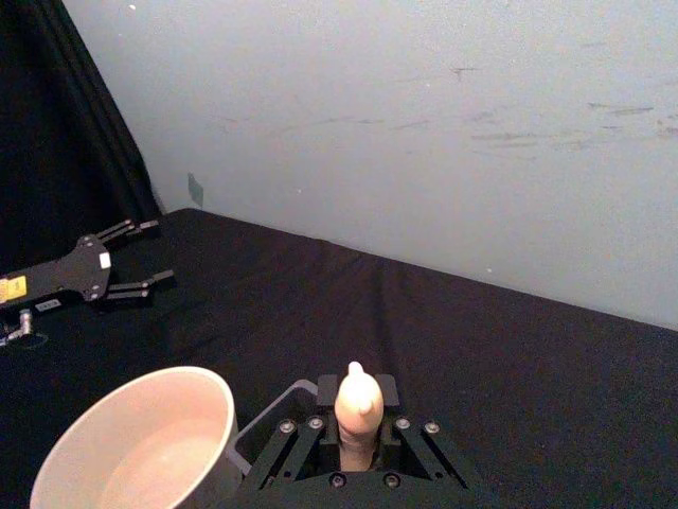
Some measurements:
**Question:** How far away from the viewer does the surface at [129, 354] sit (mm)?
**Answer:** Approximately 481 mm.

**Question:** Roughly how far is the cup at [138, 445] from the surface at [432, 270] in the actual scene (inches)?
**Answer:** Approximately 13.4 in.

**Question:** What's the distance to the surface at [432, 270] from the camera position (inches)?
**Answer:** Approximately 19.2 in.

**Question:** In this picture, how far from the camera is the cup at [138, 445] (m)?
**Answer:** Approximately 0.326 m.

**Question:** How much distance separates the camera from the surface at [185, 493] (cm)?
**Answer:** Approximately 23.3 cm.

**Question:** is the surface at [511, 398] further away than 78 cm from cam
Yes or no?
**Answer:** No.

